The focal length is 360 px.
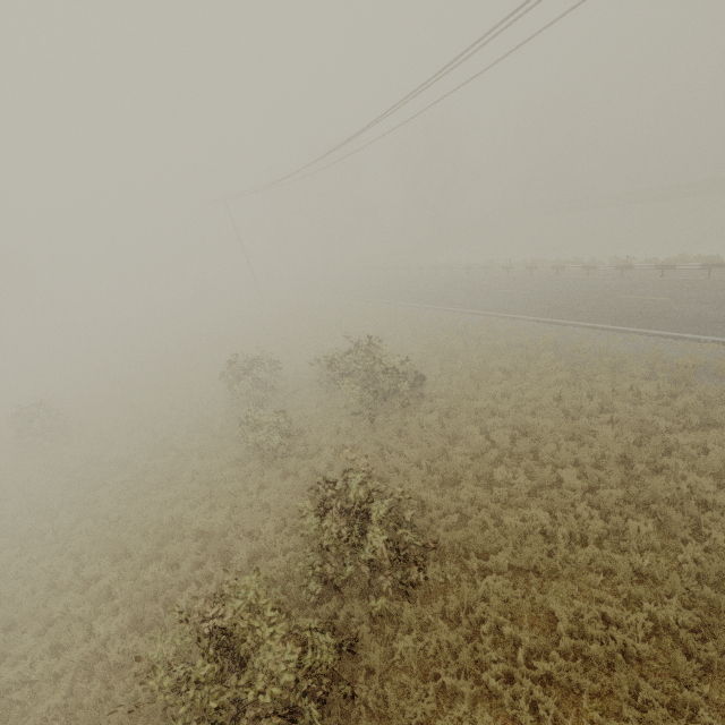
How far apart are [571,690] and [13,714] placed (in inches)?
458

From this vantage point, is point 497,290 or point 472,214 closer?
point 497,290

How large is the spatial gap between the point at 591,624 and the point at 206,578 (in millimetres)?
9372

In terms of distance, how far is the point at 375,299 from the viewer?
32.1m

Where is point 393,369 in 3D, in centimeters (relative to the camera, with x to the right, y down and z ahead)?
(115, 27, 1340)

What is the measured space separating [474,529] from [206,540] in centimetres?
817

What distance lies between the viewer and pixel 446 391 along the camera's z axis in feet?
50.2

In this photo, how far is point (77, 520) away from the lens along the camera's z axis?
13.8 m

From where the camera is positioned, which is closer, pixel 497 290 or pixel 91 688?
pixel 91 688

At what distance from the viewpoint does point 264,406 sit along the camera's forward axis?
60.0 feet

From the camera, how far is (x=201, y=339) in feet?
112

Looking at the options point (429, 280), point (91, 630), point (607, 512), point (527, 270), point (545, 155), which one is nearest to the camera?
point (607, 512)

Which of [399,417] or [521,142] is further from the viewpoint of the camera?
[521,142]

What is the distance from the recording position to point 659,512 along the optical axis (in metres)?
8.52

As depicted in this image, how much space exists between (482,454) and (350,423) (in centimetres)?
536

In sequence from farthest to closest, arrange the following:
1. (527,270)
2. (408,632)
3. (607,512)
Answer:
(527,270), (607,512), (408,632)

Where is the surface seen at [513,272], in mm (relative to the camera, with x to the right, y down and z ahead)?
(12340, -7348, 29578)

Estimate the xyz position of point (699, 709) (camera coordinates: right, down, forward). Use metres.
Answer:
(5.19, 5.34, 5.58)

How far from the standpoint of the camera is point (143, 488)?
47.2ft

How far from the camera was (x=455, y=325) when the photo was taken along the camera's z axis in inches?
827
